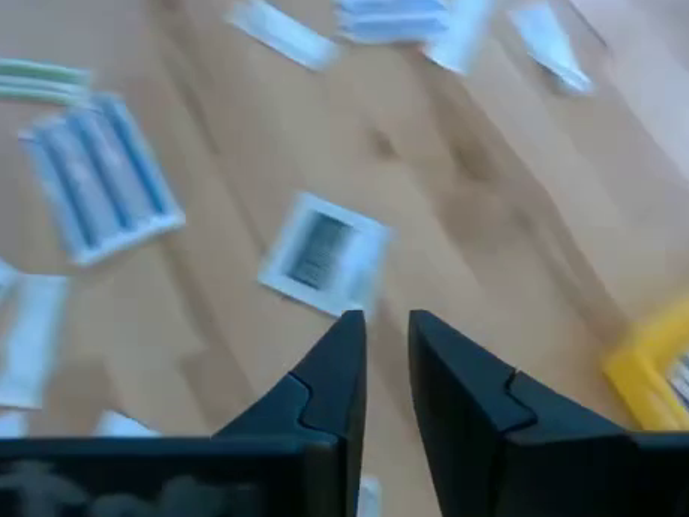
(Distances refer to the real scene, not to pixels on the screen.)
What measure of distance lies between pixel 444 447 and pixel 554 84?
253 millimetres

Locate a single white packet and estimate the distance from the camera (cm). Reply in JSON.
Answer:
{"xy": [322, 254], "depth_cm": 24.2}

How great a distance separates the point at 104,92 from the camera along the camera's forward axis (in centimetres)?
26.6

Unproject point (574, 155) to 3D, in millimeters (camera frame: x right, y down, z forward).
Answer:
(124, -56, 259)

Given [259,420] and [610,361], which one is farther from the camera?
[610,361]

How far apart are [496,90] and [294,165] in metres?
0.121

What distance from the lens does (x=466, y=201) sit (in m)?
0.251

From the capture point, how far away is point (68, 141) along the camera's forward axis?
25.8 cm

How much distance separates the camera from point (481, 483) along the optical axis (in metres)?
0.064

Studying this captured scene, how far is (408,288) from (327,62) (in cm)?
13.6

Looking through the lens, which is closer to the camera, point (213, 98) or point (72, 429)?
point (72, 429)

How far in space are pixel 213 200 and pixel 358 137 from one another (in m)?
0.083

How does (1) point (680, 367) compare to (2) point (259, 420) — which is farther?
(1) point (680, 367)

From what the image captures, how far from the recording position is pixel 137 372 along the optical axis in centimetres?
22.6

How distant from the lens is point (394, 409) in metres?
0.223

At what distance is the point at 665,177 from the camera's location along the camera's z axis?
0.256 meters

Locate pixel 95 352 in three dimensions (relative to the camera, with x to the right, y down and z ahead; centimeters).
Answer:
(-11.6, 4.4, 22.9)

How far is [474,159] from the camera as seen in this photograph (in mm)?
258
